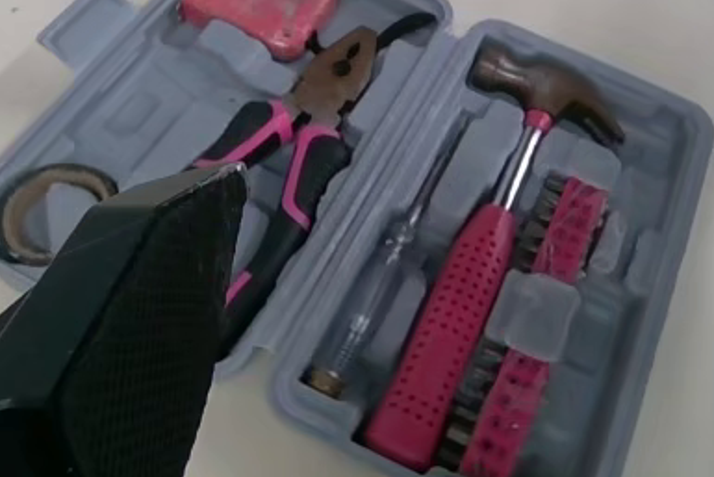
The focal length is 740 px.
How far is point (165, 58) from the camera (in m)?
0.320
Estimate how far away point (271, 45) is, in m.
0.326
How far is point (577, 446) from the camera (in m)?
0.259
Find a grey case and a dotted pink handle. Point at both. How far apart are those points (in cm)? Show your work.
Grey case: pixel (160, 86), depth ≈ 31.3 cm
Dotted pink handle: pixel (403, 431), depth ≈ 24.5 cm
Difference in the image plane ≈ 16.0 cm
Depth difference = 31.3 - 24.5 = 6.8 cm
Distance = √(difference in the image plane² + depth difference²) = √(16.0² + 6.8²) = 17.4 cm
